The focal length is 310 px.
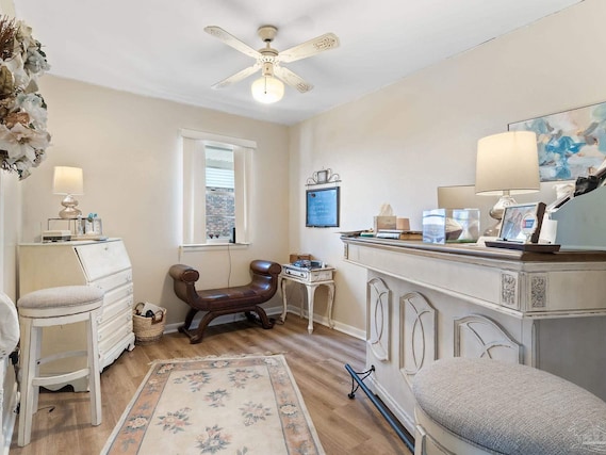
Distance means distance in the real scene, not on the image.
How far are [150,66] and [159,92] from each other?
56 cm

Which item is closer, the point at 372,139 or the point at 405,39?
the point at 405,39

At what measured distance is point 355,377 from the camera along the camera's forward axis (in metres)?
2.11

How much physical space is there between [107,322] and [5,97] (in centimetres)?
198

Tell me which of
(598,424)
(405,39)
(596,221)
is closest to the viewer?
(598,424)

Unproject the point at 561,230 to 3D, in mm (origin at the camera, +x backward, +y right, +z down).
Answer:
(-1129, 903, 11)

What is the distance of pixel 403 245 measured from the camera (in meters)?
1.44

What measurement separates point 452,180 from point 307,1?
5.63 feet

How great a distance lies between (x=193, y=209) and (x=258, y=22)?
6.98ft

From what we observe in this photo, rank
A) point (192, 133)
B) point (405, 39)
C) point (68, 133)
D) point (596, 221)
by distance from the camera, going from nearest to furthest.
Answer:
point (596, 221)
point (405, 39)
point (68, 133)
point (192, 133)

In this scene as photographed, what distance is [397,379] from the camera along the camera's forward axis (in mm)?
1850

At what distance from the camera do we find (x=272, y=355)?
2.82 m

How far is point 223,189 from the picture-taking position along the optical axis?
3.96m

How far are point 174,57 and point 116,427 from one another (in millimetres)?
2725

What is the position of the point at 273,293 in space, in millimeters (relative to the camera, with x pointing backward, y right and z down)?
(-3588, -358, 771)

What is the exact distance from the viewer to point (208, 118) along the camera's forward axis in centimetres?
371

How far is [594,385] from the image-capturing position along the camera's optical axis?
113 centimetres

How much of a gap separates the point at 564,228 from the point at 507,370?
1.84 ft

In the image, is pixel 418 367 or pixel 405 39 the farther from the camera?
pixel 405 39

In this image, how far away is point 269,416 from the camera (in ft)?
6.29

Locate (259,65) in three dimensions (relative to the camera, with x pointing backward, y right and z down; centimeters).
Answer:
(-225, -33, -119)

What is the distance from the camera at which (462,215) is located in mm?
1521
